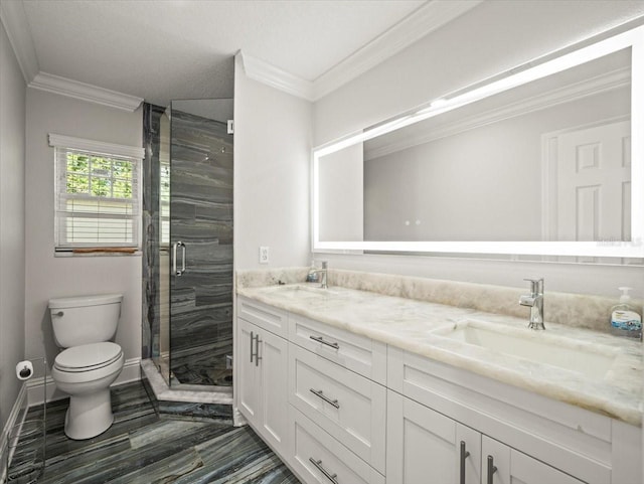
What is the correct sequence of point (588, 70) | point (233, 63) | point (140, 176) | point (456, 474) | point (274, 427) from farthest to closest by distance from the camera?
point (140, 176) → point (233, 63) → point (274, 427) → point (588, 70) → point (456, 474)

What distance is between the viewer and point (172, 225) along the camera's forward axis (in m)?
2.41

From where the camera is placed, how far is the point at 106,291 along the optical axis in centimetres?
255

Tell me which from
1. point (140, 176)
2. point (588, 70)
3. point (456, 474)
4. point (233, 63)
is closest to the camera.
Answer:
point (456, 474)

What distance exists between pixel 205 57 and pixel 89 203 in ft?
4.91

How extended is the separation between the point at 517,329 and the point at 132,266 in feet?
9.19

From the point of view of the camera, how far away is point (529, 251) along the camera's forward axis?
1293 mm

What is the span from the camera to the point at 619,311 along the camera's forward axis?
3.39ft

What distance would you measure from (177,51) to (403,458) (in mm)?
2467

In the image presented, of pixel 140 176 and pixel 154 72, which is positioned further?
pixel 140 176

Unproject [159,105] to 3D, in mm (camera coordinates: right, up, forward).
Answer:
(-1446, 1218, 2775)

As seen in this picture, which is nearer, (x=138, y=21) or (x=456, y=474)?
(x=456, y=474)

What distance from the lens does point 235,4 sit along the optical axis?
62.9 inches

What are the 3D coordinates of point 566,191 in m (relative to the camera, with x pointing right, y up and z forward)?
(0.94, 0.19, 1.20)

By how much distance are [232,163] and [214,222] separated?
539mm

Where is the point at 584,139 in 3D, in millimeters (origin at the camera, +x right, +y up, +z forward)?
(975, 382, 1160)

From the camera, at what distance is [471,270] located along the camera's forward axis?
1498 millimetres

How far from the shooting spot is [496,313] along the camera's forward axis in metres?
1.37

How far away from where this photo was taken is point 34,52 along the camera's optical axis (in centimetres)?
200

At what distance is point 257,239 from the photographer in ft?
7.02

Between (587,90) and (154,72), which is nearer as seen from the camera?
(587,90)

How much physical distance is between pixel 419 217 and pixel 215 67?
176 cm

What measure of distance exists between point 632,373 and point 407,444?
2.03 ft
